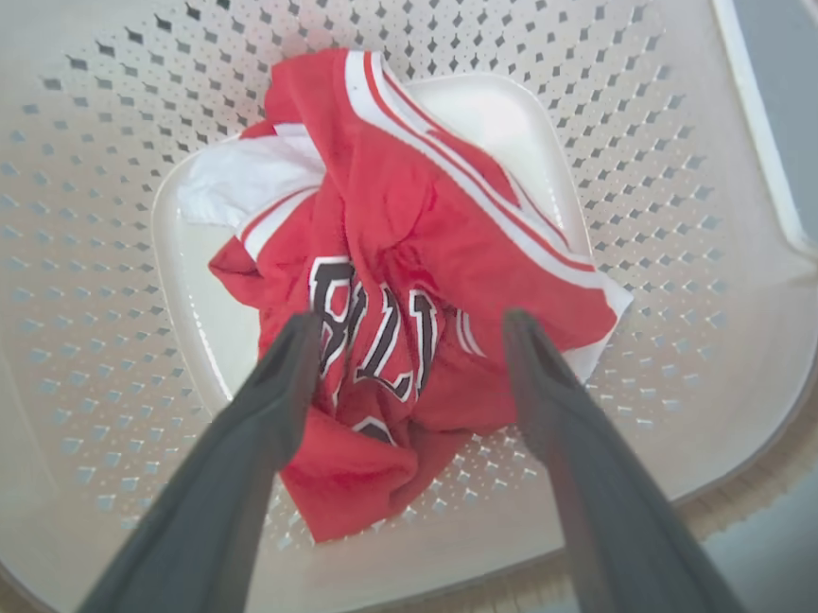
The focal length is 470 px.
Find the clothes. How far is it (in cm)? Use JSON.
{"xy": [404, 205], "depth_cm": 17.1}
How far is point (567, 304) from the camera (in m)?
0.19
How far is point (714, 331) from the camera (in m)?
0.18
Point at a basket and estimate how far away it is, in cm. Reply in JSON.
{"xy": [670, 205], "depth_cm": 20.2}
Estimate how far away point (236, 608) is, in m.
0.07
